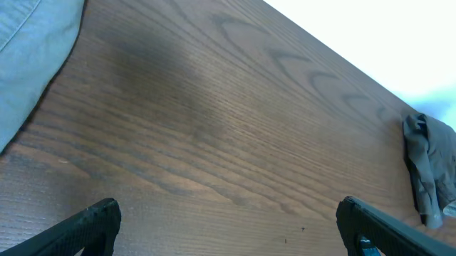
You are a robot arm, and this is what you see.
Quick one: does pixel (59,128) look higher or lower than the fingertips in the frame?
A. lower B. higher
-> B
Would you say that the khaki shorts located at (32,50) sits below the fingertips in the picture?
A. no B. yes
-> A
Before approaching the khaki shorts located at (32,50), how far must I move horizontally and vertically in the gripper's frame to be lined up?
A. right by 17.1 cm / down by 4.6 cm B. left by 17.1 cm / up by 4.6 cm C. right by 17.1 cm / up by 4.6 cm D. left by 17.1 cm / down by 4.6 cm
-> B
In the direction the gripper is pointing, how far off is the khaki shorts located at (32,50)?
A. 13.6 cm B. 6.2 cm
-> A
